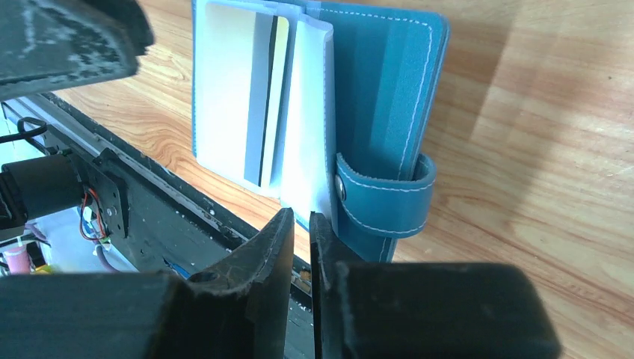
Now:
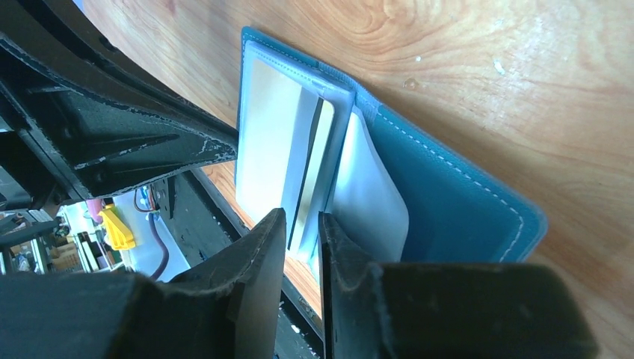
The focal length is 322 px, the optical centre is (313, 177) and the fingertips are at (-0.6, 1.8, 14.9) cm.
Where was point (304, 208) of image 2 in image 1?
[270, 143]
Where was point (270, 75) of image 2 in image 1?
[222, 13]
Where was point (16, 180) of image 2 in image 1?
out of view
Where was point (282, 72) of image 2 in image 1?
[234, 5]
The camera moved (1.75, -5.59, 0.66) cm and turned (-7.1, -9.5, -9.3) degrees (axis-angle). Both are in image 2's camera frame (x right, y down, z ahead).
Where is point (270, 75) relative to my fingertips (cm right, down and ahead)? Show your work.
Match in image 1: (222, 13)
Lens distortion: small
Without the rotation = (222, 13) rotated by (7.1, 9.5, 9.3) degrees = (305, -45)
Shift in y = -45 - 75 = -120 px
Pixels from centre = -45 - 177 = -222 px
Depth = (focal length * move down - pixels from centre * move ahead) / shift = (322 * (-5.59) - (-222) * 0.66) / (-120) = (-1799.98 - (-146.52)) / (-120) = -1653.46 / (-120) = 13.8 cm
Right of the camera = (x - centre x) * depth / focal length = (270 - 313) * 13.8 / 322 = -1.8 cm
Down from the camera = (y - centre y) * depth / focal length = (75 - 177) * 13.8 / 322 = -4.4 cm
From the fingertips = (right, down, depth) - fingertips = (-1.8, -4.4, 13.8) - (-0.6, 1.8, 14.9) = (-1.2, -6.2, -1.1) cm
Would closing now pinch that exact spot? no
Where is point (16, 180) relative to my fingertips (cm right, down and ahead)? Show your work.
Match in image 1: out of view, so can't triangulate
Estimated depth ~ 13.7 cm
Right of the camera ~ -12.8 cm
Down from the camera ~ 0.1 cm
From the fingertips = (right, down, depth) - fingertips = (-12.8, 0.1, 13.7) - (-0.6, 1.8, 14.9) = (-12.2, -1.7, -1.2) cm
Would closing now pinch that exact spot? no
